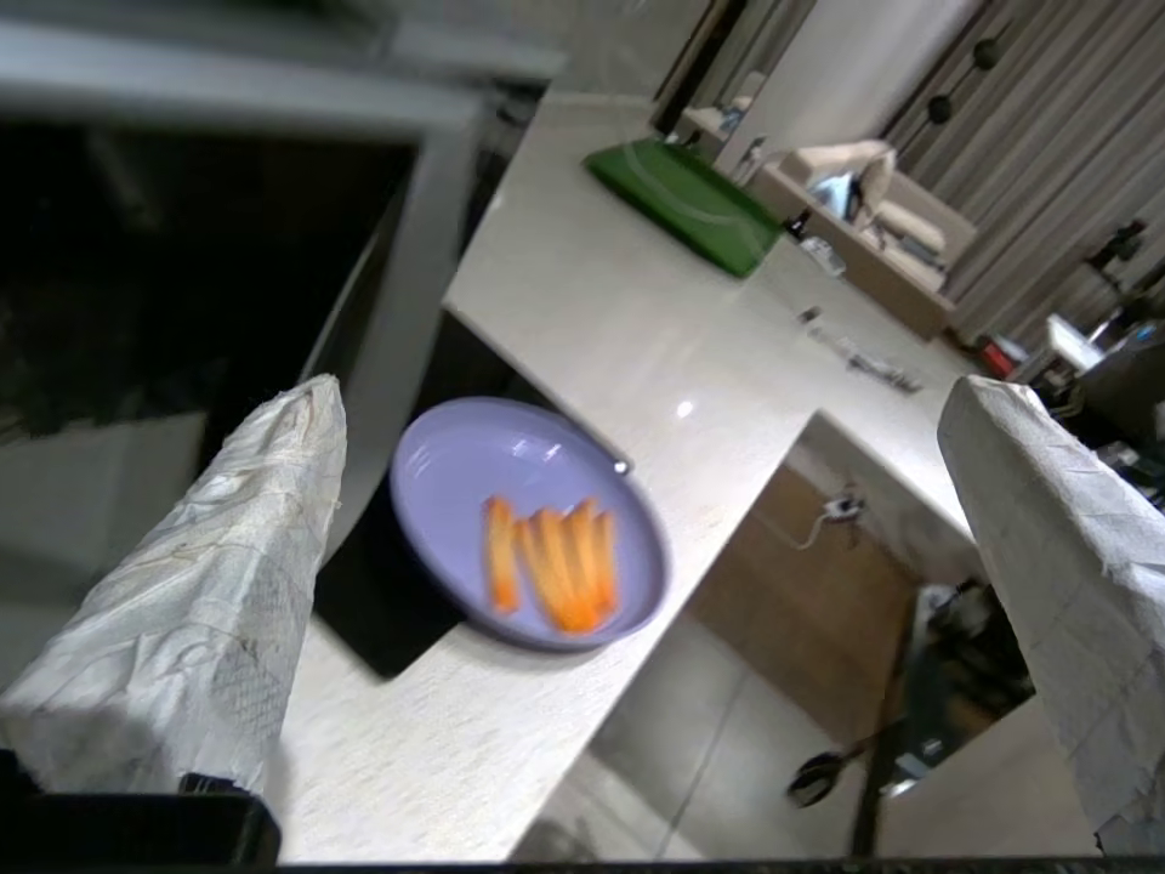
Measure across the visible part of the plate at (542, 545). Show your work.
Physical size: about 19.2 cm
Opposite edges: (441, 404), (611, 640)
Size in pixels = sqrt((611 - 441)^2 + (640 - 404)^2) = 291 px
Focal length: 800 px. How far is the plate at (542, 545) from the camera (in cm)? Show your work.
Distance = focal length * physical size / size in pixels = 800 * 19.2 / 291 = 52.8 cm
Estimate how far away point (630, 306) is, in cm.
90.1
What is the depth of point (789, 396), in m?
0.928
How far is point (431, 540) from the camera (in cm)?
46.9
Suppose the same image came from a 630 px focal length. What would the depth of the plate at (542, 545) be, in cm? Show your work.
Distance = focal length * physical size / size in pixels = 630 * 19.2 / 291 = 41.6 cm
